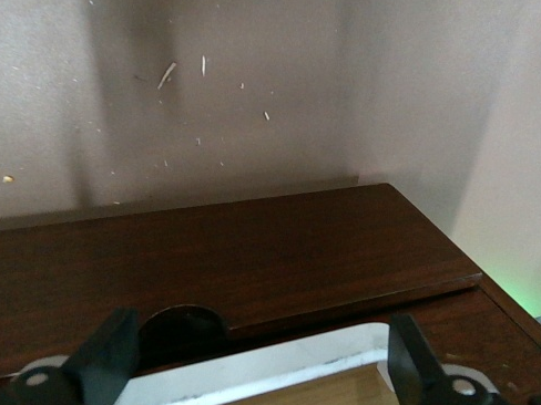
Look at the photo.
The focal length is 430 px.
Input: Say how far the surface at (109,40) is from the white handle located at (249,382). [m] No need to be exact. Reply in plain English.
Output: About 0.18 metres, straight-line.
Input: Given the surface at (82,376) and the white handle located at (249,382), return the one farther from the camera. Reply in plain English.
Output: I'd go with the white handle located at (249,382).
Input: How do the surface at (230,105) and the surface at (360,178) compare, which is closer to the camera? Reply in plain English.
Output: the surface at (230,105)
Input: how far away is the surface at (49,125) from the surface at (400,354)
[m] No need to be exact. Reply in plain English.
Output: 0.21 metres or so.
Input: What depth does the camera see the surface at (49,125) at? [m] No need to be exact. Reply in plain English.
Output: The surface at (49,125) sits about 0.23 metres away.
